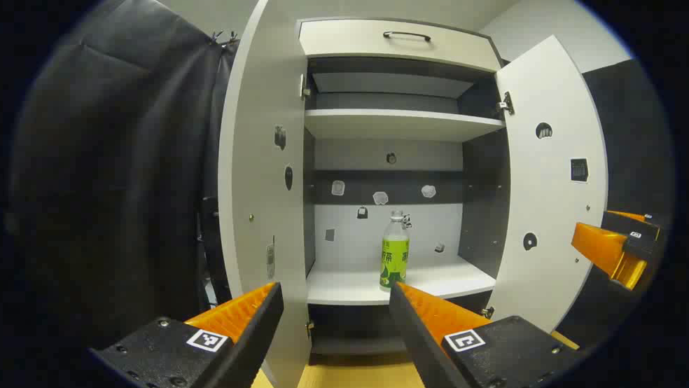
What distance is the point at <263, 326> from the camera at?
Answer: 9.6 centimetres.
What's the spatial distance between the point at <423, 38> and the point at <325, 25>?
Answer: 24.4 centimetres.
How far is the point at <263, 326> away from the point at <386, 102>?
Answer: 74.9 centimetres.
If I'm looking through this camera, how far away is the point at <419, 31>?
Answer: 39.6 centimetres.
